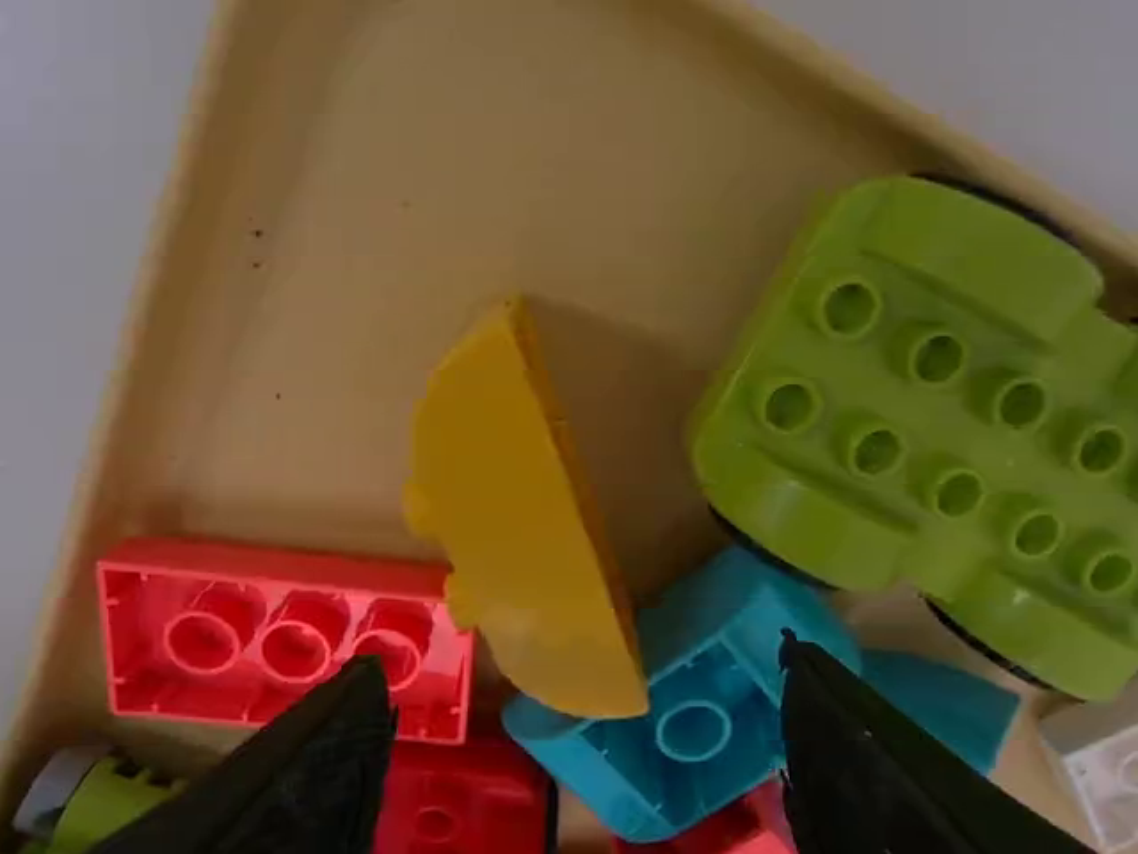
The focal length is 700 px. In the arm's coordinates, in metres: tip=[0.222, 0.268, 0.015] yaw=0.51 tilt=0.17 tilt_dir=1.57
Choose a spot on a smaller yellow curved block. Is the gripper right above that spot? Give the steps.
Smaller yellow curved block: pixel (525, 534)
Where the gripper would land: (582, 645)
Error right in the image ≈ -0.008 m
Error up in the image ≈ 0.018 m
Image right, in the arm's axes = (cos(yaw), sin(yaw)) = (cos(0.51), sin(0.51)) = (0.873, 0.488)
Image up, in the arm's axes = (-sin(yaw), cos(yaw)) = (-0.488, 0.873)
Move = error right * image right + error up * image up = -0.008 * (0.873, 0.488) + 0.018 * (-0.488, 0.873) = (-0.016, 0.012) m
Goal = tip + move = (0.222, 0.268) + (-0.016, 0.012) = (0.206, 0.280) m
Length of the move = sqrt((-0.016)^2 + 0.012^2) = 0.02000 m
Lined up (within 0.02 m)? 0.02000 >= 0.02, so no
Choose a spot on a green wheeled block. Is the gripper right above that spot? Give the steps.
Green wheeled block: pixel (925, 390)
Where the gripper would land: (582, 645)
Error right in the image ≈ 0.051 m
Error up in the image ≈ 0.037 m
Image right, in the arm's axes = (cos(yaw), sin(yaw)) = (cos(0.51), sin(0.51)) = (0.873, 0.488)
Image up, in the arm's axes = (-sin(yaw), cos(yaw)) = (-0.488, 0.873)
Move = error right * image right + error up * image up = 0.051 * (0.873, 0.488) + 0.037 * (-0.488, 0.873) = (0.026, 0.057) m
Goal = tip + move = (0.222, 0.268) + (0.026, 0.057) = (0.248, 0.325) m
Length of the move = sqrt(0.026^2 + 0.057^2) = 0.063 m
Lined up (within 0.02 m)? 0.063 >= 0.02, so no
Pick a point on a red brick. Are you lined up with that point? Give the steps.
Red brick: pixel (294, 623)
Where the gripper would land: (582, 645)
Error right in the image ≈ -0.050 m
Error up in the image ≈ -0.007 m, after correcting for the viewing angle (in raw pixels, the point is above the landing spot)
Image right, in the arm's axes = (cos(yaw), sin(yaw)) = (cos(0.51), sin(0.51)) = (0.873, 0.488)
Image up, in the arm's axes = (-sin(yaw), cos(yaw)) = (-0.488, 0.873)
Move = error right * image right + error up * image up = -0.050 * (0.873, 0.488) + (-0.007) * (-0.488, 0.873) = (-0.040, -0.031) m
Goal = tip + move = (0.222, 0.268) + (-0.040, -0.031) = (0.182, 0.237) m
Length of the move = sqrt((-0.040)^2 + (-0.031)^2) = 0.051 m
Lined up (within 0.02 m)? 0.051 >= 0.02, so no
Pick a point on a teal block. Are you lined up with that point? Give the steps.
Teal block: pixel (712, 710)
Where the gripper would land: (582, 645)
Error right in the image ≈ 0.023 m
Error up in the image ≈ -0.022 m
Image right, in the arm's axes = (cos(yaw), sin(yaw)) = (cos(0.51), sin(0.51)) = (0.873, 0.488)
Image up, in the arm's axes = (-sin(yaw), cos(yaw)) = (-0.488, 0.873)
Move = error right * image right + error up * image up = 0.023 * (0.873, 0.488) + (-0.022) * (-0.488, 0.873) = (0.031, -0.008) m
Goal = tip + move = (0.222, 0.268) + (0.031, -0.008) = (0.253, 0.260) m
Length of the move = sqrt(0.031^2 + (-0.008)^2) = 0.032 m
Lined up (within 0.02 m)? 0.032 >= 0.02, so no
